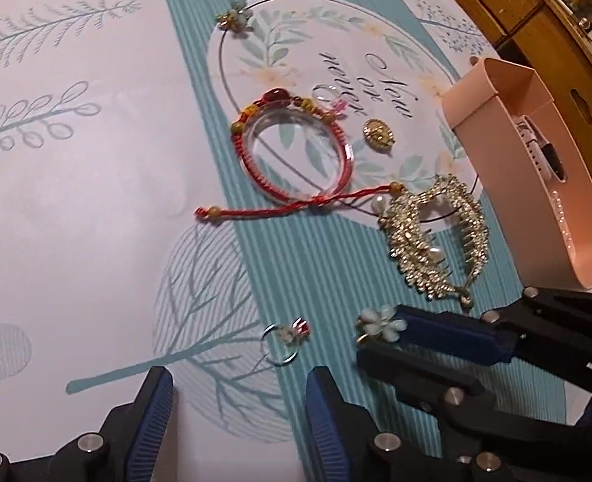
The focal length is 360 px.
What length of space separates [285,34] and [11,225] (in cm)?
19.2

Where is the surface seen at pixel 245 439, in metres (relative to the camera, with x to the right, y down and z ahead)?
(-0.018, 0.078, 0.124)

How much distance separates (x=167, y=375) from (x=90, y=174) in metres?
0.092

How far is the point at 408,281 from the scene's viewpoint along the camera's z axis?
0.173 metres

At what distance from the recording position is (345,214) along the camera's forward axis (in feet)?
0.567

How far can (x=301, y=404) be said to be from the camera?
13.7 centimetres

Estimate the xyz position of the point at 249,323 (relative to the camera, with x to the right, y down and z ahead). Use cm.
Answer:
(-1.9, 3.3, 14.0)

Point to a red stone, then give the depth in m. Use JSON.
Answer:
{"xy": [285, 341], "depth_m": 0.143}

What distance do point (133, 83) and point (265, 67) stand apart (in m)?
0.074

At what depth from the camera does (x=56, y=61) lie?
145 mm

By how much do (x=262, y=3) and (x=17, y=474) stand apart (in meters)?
0.279

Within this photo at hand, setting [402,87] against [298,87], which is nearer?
[298,87]

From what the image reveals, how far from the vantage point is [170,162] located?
14.9cm

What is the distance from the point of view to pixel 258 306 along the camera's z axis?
0.143 meters

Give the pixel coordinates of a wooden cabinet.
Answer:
[538, 31]

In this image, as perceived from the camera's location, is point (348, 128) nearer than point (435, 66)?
Yes

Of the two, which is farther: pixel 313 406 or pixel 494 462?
pixel 313 406

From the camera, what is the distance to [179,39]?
17.5 cm

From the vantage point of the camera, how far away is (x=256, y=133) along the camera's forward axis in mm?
170
